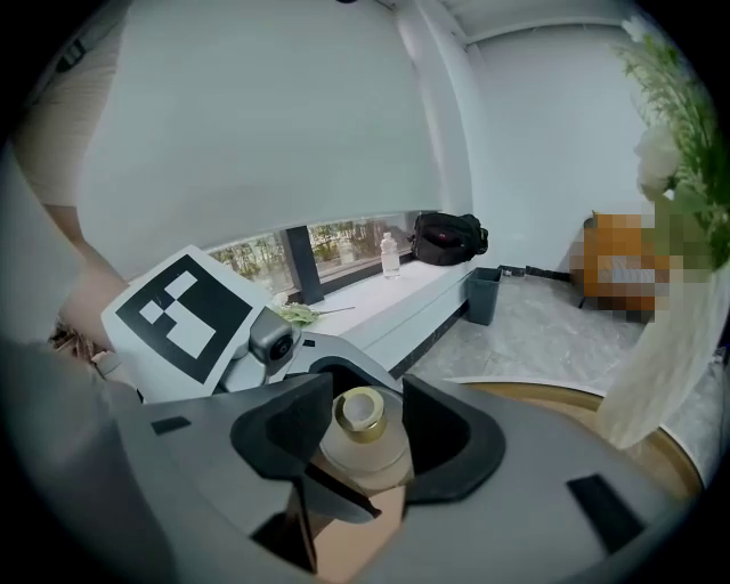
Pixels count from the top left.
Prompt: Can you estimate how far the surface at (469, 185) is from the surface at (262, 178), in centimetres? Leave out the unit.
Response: 104.4

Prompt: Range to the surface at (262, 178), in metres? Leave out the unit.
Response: 0.423

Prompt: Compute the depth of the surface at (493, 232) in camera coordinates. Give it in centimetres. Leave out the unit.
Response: 161.7

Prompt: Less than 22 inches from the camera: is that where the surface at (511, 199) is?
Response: No

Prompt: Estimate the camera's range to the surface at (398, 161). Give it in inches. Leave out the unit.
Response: 28.3

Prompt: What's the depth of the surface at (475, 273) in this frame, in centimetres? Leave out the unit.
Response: 102.7

